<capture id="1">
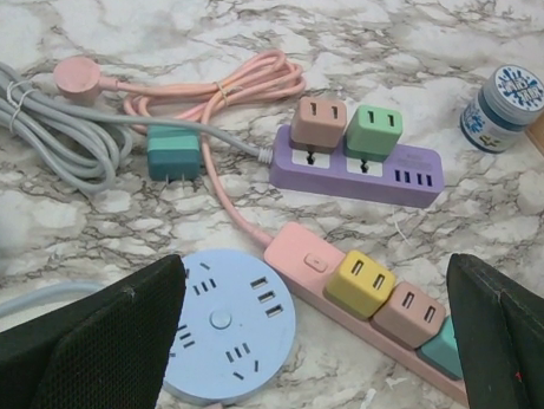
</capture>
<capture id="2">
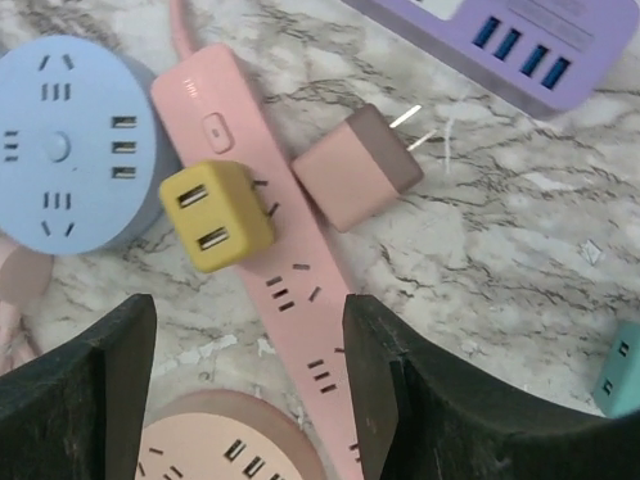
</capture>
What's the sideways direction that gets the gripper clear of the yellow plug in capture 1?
left
